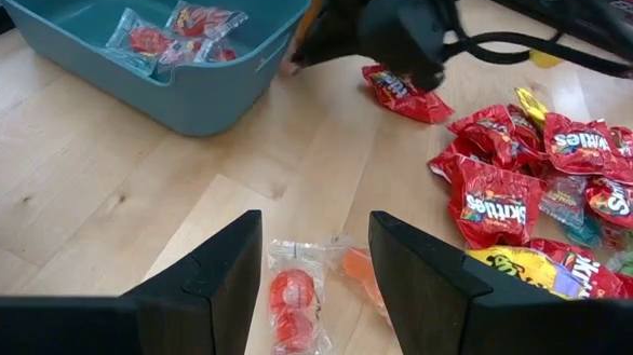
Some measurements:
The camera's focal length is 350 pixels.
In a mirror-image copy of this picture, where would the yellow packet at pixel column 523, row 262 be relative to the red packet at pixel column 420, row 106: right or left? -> left
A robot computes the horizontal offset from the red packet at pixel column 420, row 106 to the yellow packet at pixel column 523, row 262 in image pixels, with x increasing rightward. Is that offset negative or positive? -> positive
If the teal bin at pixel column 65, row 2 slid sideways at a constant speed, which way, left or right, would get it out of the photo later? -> right
